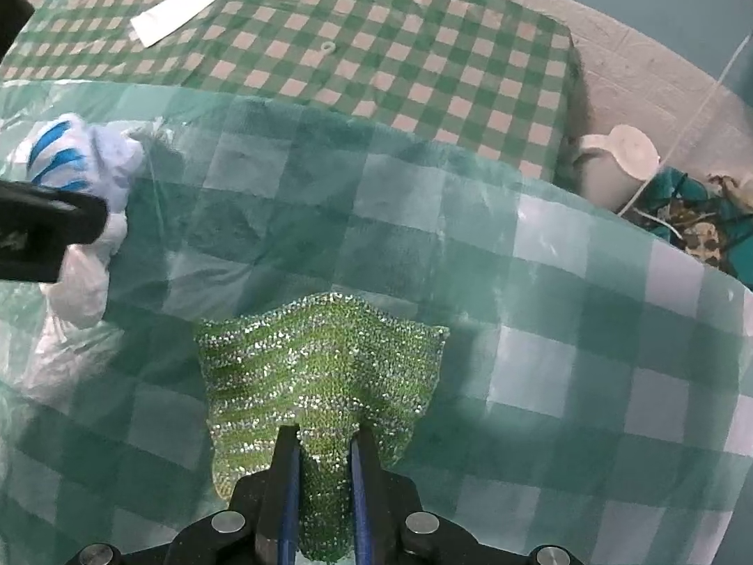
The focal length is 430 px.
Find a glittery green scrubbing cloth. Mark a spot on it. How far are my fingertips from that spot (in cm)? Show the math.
Where the fingertips would meet: at (328, 451), depth ≈ 12.9 cm
Glittery green scrubbing cloth: at (322, 369), depth ≈ 11.9 cm
Forward = object depth - fingertip depth = 11.9 - 12.9 = -1.0 cm
Right of the fingertips ≈ -0.2 cm
Down from the fingertips ≈ -2.6 cm
Total distance = sqrt(forward^2 + right^2 + down^2) = sqrt((-1.0)^2 + (-0.2)^2 + (-2.6)^2) = 2.8 cm
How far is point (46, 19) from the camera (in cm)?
63.4
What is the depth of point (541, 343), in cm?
15.8
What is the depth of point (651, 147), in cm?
59.0
